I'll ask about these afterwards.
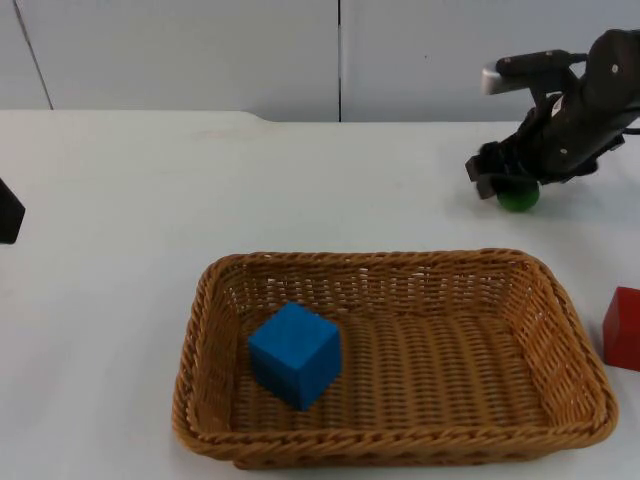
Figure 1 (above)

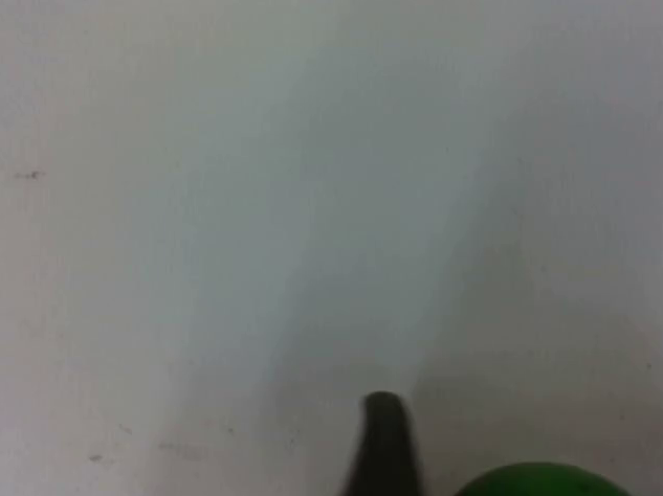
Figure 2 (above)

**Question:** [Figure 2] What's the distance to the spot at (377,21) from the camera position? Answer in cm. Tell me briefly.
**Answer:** Its depth is about 15.7 centimeters.

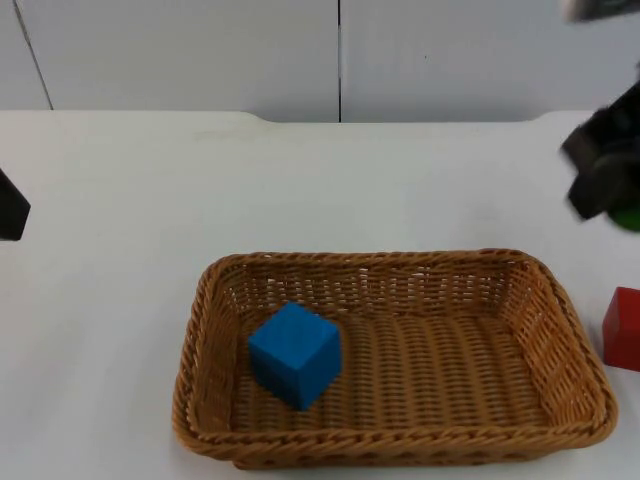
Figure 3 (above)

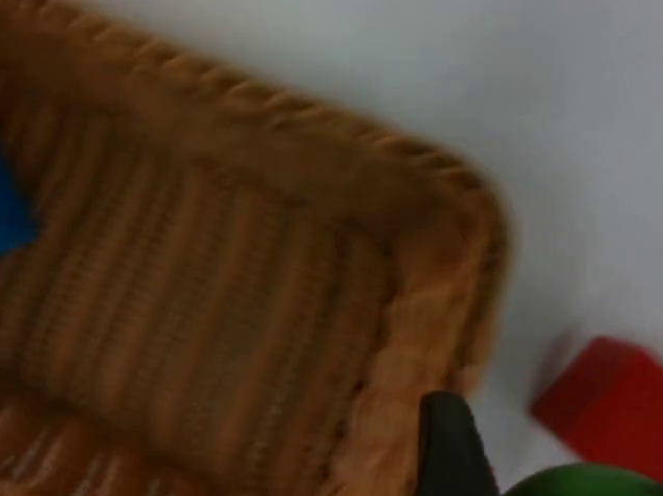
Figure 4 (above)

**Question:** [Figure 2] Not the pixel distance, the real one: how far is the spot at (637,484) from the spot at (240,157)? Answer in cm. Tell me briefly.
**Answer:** Approximately 11.0 centimeters.

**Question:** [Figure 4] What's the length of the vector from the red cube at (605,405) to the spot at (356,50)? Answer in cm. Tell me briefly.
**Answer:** Roughly 18.2 centimeters in a straight line.

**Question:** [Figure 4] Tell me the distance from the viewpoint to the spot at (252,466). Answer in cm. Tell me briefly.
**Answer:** It's 26.7 centimeters away.

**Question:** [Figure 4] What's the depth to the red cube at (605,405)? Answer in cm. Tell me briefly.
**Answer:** Its depth is about 23.3 centimeters.

